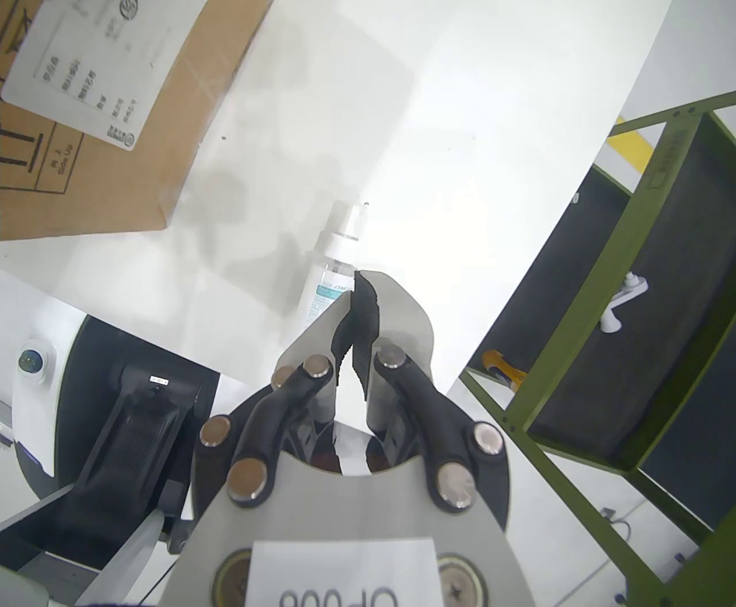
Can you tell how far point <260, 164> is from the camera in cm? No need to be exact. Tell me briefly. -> The depth of point <260, 164> is 22 centimeters.
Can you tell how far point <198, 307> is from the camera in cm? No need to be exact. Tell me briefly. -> The depth of point <198, 307> is 25 centimeters.
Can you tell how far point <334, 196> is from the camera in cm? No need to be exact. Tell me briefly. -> The depth of point <334, 196> is 23 centimeters.
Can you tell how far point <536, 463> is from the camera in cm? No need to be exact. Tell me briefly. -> The depth of point <536, 463> is 44 centimeters.
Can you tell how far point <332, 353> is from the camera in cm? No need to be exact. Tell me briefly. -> The depth of point <332, 353> is 10 centimeters.
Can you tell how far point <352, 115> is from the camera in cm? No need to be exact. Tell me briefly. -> The depth of point <352, 115> is 22 centimeters.
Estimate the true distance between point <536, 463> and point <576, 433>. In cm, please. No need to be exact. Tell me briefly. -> Point <536, 463> and point <576, 433> are 21 centimeters apart.
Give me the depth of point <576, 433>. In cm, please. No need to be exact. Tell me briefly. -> The depth of point <576, 433> is 56 centimeters.
